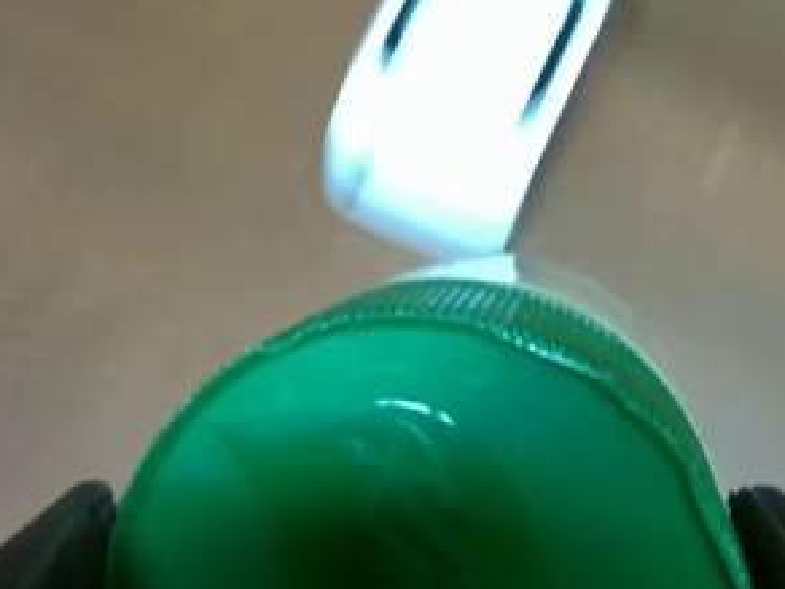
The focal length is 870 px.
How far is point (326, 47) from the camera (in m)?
0.458
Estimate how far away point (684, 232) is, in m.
0.409
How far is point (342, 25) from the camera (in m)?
0.465
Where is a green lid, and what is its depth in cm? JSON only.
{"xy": [426, 515], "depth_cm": 7.9}
